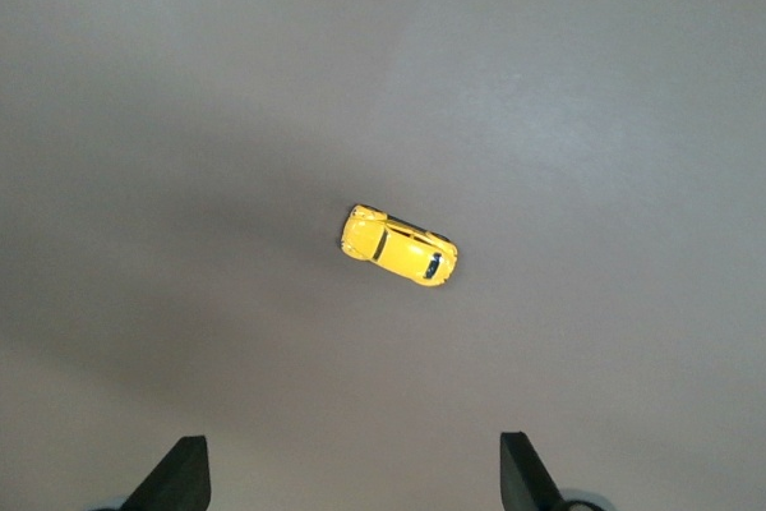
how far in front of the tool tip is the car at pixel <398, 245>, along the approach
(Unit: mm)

265

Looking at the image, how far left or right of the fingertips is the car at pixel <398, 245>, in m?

right by 0.022

